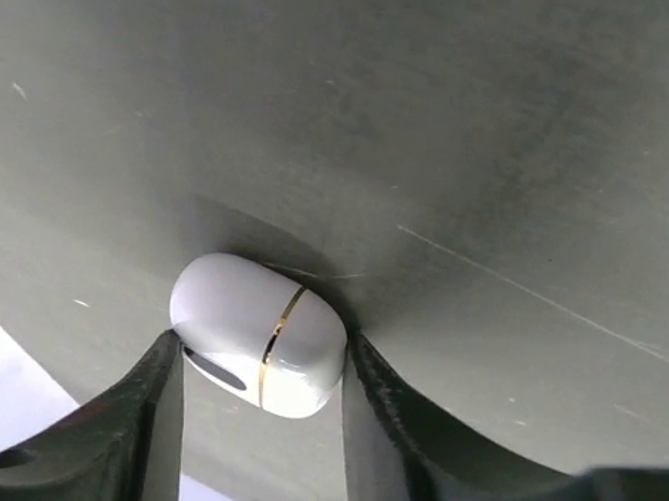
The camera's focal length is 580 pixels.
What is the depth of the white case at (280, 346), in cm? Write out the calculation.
Physical span ≈ 4.3 cm
Opposite edges: (173, 289), (339, 378)
Apparent span = √((339 - 173)² + (378 - 289)²) = 188 px
Distance = focal length × physical span / apparent span = 580 × 4.3 / 188 = 13.3 cm
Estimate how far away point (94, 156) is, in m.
0.129
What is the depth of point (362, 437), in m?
0.105
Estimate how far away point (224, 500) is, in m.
0.771
